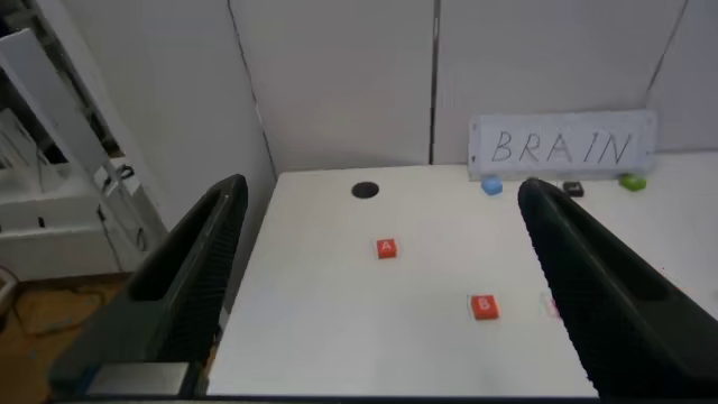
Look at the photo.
Query: How far back is the spot at column 144, row 257 relative to the spot at column 413, row 271, as seen by the camera in mm?
Result: 830
Query: Checking: how far is the spot at column 129, row 305 from my camera right now in mm?
Result: 73
Query: Camera distance of the spot at column 673, row 317 in mm?
Result: 71
Query: Camera-to-spot at column 406, row 351 range in mm?
Result: 481
Query: Which one is deeper in the image, the spot at column 38, row 95 or the spot at column 205, row 74?
Result: spot at column 38, row 95
Query: Tell me the distance between the spot at column 129, row 305 and the spot at column 38, row 95. I need it in mm.
Result: 1249
